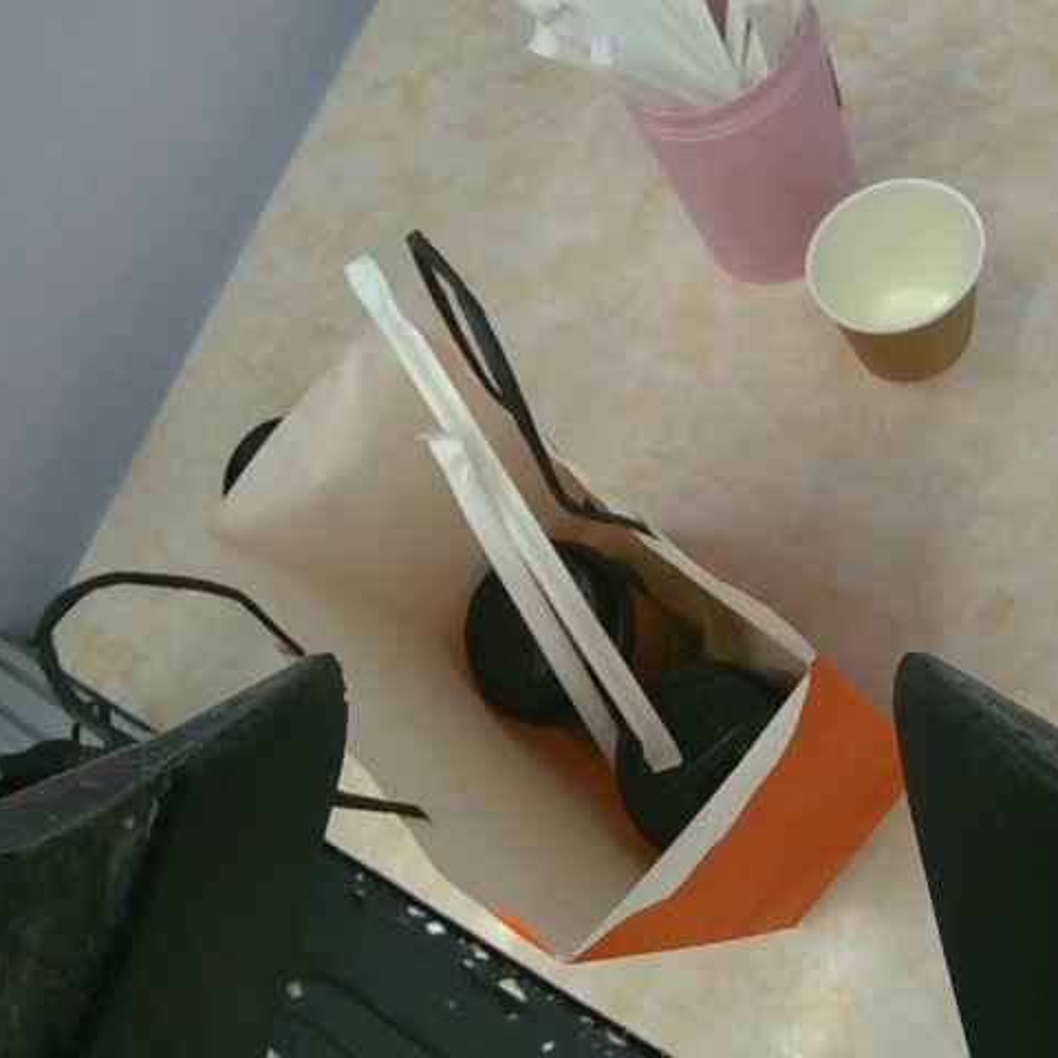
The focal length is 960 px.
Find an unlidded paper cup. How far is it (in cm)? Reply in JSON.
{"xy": [900, 243], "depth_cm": 50.7}
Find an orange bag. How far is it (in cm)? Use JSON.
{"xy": [366, 527], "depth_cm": 39.8}
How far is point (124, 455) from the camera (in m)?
0.84
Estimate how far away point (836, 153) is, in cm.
54.3
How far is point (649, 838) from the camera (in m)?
0.42
